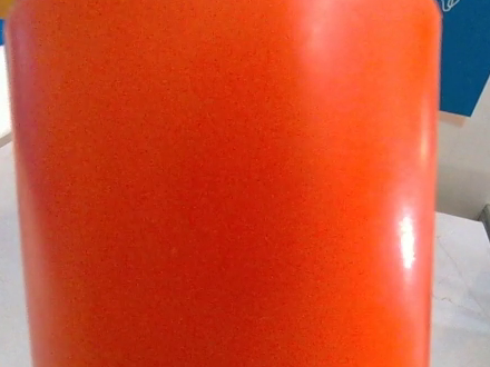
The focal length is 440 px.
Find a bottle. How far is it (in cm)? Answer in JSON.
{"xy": [225, 235], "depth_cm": 4.7}
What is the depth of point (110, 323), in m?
0.050
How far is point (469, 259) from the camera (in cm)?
54.8
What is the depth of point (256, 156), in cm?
4.6
